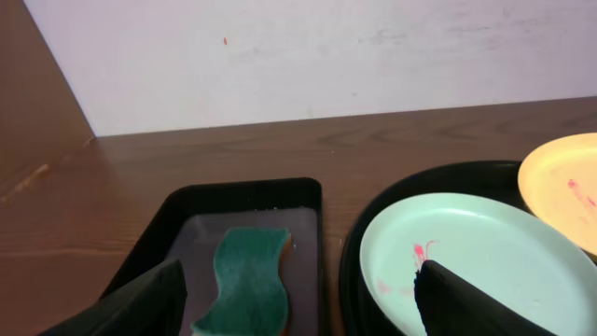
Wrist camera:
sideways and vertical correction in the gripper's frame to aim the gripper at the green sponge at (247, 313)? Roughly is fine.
It's 4 centimetres to the left and 13 centimetres down.
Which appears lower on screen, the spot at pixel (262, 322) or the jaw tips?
The spot at pixel (262, 322) is lower in the picture.
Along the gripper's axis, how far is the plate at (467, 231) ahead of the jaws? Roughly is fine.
18 centimetres more.
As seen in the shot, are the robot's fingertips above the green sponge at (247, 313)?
Yes.
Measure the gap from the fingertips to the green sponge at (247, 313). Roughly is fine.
About 16 centimetres from the green sponge at (247, 313).
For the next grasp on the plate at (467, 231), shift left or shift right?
For the plate at (467, 231), it's right.
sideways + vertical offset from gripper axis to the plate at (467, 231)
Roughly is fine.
In the gripper's own frame, pointing the fingers straight at the plate at (467, 231) calls for a shift of 17 centimetres to the right and 12 centimetres down.
